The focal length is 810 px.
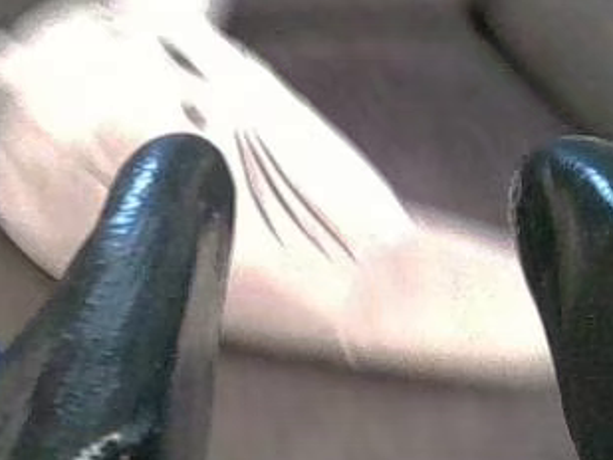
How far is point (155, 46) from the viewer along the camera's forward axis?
2.117 feet

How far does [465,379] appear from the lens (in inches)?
21.43

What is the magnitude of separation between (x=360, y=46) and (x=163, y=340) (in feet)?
2.788

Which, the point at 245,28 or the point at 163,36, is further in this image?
the point at 245,28

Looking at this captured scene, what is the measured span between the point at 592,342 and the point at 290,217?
429mm

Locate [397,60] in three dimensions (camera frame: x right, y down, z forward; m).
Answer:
(0.100, -0.187, 0.886)

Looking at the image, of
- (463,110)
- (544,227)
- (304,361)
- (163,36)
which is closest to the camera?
(544,227)

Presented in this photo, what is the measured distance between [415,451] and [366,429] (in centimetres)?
3.7

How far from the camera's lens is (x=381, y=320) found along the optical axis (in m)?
0.502

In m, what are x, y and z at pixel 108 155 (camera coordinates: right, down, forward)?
(-0.130, -0.049, 0.523)

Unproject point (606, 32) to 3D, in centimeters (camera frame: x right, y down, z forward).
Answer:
(30.3, -20.0, 82.1)

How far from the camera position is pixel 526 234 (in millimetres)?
104

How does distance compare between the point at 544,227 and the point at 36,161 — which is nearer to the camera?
the point at 544,227

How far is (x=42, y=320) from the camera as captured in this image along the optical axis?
67 mm

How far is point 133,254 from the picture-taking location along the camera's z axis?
2.73 inches

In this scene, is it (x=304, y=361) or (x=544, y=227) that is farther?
(x=304, y=361)

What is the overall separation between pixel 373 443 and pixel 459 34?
0.538 m

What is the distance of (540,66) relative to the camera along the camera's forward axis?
0.857m

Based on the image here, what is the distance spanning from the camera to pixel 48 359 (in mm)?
61

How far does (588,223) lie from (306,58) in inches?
31.77

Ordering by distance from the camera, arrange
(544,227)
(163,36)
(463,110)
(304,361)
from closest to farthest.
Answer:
(544,227) < (304,361) < (163,36) < (463,110)

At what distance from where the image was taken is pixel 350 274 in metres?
0.502

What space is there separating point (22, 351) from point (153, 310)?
0.44 inches
